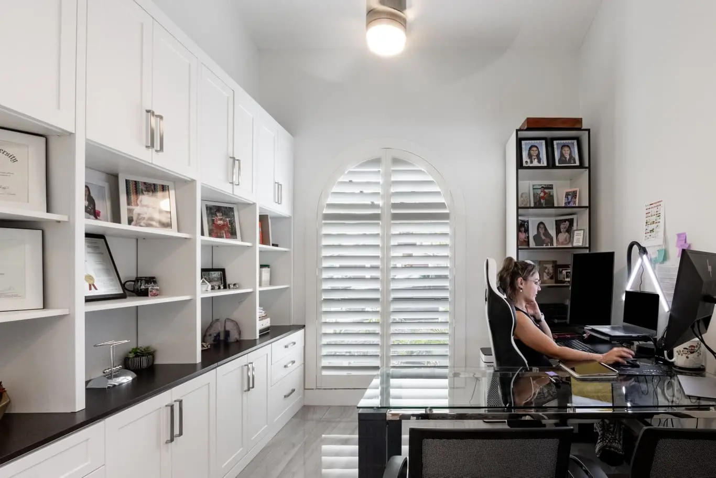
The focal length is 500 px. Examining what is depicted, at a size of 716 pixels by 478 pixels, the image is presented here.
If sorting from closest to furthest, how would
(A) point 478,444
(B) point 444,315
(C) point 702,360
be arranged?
(A) point 478,444 → (C) point 702,360 → (B) point 444,315

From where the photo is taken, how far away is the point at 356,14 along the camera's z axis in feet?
13.9

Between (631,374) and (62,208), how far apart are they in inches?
95.4

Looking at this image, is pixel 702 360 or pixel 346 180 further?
pixel 346 180

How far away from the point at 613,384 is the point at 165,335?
87.8 inches

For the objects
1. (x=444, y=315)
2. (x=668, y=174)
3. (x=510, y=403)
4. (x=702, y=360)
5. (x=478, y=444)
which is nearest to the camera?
(x=478, y=444)

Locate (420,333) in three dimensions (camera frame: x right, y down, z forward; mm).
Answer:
(576, 873, 4555)

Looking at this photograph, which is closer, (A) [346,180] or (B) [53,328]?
(B) [53,328]

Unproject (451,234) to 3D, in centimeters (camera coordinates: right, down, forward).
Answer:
(86, -4, 458)

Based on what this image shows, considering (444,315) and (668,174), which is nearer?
(668,174)

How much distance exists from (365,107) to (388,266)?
152 cm

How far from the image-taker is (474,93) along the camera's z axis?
4.65 metres

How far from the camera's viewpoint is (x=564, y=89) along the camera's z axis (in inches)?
180

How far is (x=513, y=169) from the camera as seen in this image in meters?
4.20

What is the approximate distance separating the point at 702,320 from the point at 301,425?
293cm

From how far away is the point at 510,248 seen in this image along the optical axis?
14.0 ft

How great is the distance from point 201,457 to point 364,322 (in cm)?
222

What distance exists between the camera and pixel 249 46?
14.8 feet

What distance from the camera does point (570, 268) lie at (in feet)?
13.7

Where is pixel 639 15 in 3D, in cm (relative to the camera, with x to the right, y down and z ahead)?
(193, -153, 340)

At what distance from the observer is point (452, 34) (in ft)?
14.8

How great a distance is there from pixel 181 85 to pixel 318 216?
222cm

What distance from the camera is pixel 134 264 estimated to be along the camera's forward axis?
2.71 m
